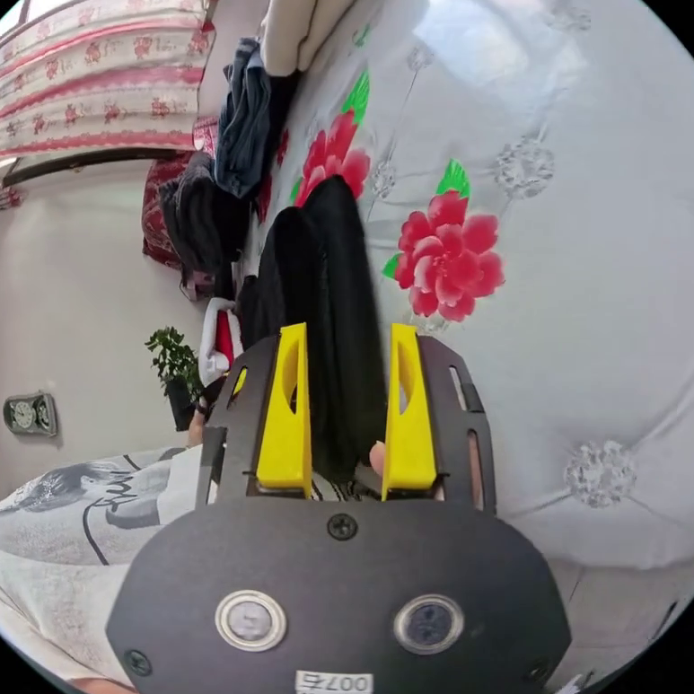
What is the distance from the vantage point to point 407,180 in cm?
16.1

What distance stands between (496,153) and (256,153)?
0.570 meters

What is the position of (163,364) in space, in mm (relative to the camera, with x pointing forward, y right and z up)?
(1125, -969, -104)

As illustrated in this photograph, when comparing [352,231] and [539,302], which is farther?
[352,231]

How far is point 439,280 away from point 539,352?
75 mm

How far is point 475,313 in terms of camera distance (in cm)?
13.3

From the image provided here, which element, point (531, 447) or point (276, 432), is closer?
point (276, 432)

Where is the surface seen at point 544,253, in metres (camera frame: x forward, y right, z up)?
(0.094, 0.095, 0.042)

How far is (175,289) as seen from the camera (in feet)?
5.092

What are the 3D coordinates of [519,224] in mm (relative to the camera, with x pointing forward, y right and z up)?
(102, 89, 60)

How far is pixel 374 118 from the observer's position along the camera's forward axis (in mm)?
176

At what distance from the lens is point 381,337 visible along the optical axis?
0.665ft

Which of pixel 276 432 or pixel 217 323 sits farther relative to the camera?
pixel 217 323

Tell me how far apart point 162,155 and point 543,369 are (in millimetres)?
1931

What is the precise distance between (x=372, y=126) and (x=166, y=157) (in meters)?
1.716

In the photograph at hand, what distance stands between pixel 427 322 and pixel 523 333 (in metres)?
0.066

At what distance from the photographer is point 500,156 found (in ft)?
0.325

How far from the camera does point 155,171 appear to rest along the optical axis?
103.2 centimetres

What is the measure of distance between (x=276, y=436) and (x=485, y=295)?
12.5 centimetres

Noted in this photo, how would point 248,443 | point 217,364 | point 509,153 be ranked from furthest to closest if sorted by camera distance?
point 217,364 > point 509,153 > point 248,443

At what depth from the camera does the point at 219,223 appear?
2.262 ft

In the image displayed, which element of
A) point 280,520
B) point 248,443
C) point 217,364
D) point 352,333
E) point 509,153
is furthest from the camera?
point 217,364

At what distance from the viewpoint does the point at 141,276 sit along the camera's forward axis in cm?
143.8
